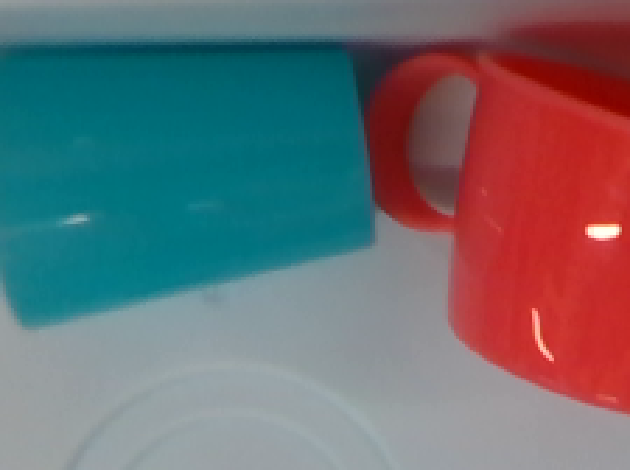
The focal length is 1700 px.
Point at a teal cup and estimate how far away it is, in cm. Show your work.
Pixel: (144, 172)
Opposite edges: (153, 48), (193, 285)
Apparent size = sqrt((193 - 153)**2 + (285 - 48)**2) = 240 px
True size ~ 3.5 cm
Depth = focal length * true size / apparent size = 1700 * 3.5 / 240 = 24.8 cm
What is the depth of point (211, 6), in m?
0.224
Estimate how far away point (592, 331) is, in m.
0.237
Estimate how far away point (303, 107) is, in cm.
24.7
